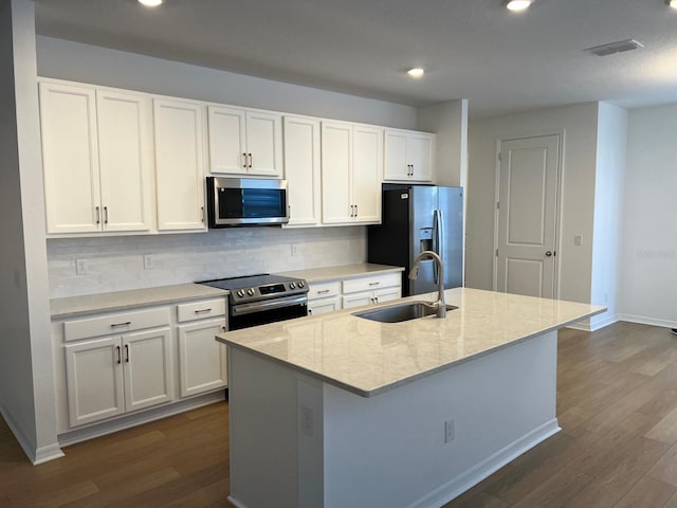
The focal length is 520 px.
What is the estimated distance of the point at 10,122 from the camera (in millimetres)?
2902

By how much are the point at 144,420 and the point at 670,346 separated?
16.6ft

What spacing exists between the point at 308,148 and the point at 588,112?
329cm

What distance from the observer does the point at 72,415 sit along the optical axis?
3.13 meters

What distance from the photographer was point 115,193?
3430mm

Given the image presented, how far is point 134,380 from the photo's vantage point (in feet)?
11.0

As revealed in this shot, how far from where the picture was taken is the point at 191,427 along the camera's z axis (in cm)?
346

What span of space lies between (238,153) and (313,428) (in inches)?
100

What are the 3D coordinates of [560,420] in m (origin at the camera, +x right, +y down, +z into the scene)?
(1.51, 1.13, 3.51)

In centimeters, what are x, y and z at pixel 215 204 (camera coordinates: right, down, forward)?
(-92, -37, 384)

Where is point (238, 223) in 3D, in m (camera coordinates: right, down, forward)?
(-0.77, -0.23, 3.98)

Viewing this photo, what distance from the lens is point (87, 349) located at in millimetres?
3148

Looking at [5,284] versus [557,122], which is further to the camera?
[557,122]

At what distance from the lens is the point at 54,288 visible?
11.5ft

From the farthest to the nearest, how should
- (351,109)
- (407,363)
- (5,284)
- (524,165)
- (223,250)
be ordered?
(524,165), (351,109), (223,250), (5,284), (407,363)

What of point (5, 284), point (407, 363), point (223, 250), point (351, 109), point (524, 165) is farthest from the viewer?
point (524, 165)

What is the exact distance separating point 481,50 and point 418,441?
8.92 feet

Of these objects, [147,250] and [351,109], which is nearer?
[147,250]

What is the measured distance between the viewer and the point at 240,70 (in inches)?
167

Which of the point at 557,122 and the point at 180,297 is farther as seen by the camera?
the point at 557,122

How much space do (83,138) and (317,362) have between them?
2.28 metres

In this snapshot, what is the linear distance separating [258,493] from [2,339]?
241 cm

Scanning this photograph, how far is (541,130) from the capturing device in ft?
19.8
